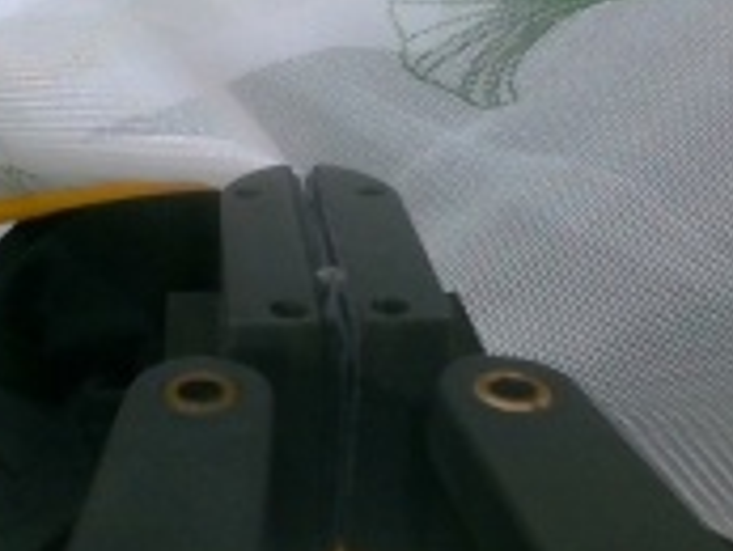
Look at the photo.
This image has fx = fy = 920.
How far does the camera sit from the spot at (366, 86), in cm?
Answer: approx. 24.6 cm
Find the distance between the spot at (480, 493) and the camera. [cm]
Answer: approx. 6.7 cm
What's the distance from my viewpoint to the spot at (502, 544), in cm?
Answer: approx. 6.4 cm
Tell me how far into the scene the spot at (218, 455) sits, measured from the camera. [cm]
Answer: approx. 6.5 cm
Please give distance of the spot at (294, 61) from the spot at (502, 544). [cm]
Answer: approx. 20.4 cm
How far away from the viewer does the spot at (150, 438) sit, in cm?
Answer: approx. 6.6 cm
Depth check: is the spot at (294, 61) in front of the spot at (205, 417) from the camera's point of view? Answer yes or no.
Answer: no
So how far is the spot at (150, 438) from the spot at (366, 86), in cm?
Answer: approx. 19.2 cm
